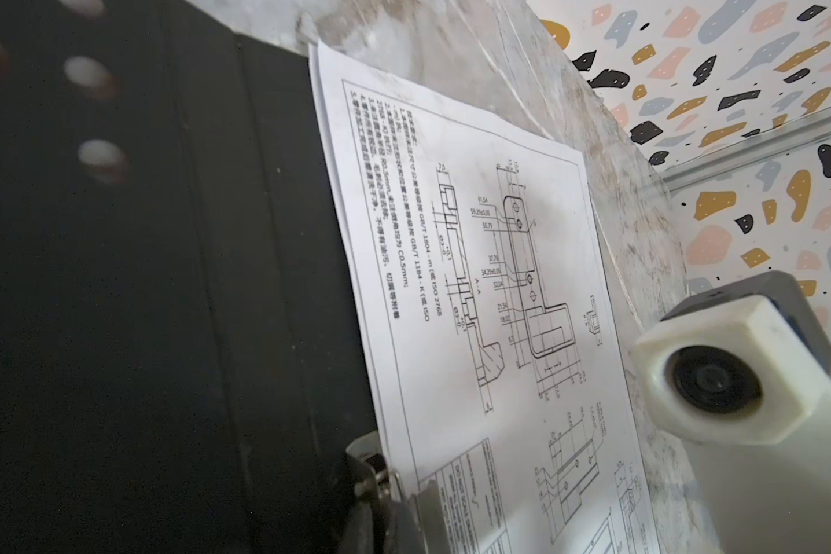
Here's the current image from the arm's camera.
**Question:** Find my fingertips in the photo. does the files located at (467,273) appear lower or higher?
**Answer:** higher

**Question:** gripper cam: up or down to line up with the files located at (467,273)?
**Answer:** up

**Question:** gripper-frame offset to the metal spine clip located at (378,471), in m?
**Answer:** left by 0.000 meters; up by 0.006 meters; forward by 0.011 meters

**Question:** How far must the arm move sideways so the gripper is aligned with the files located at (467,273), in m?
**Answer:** right by 0.035 meters

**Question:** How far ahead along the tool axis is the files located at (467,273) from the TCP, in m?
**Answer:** 0.078 meters

